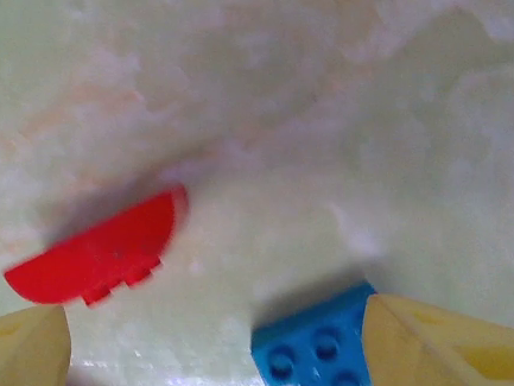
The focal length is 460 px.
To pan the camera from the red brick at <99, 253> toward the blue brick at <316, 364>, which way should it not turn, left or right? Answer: Left.
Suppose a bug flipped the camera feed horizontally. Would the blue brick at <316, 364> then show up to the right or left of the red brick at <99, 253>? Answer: Left.
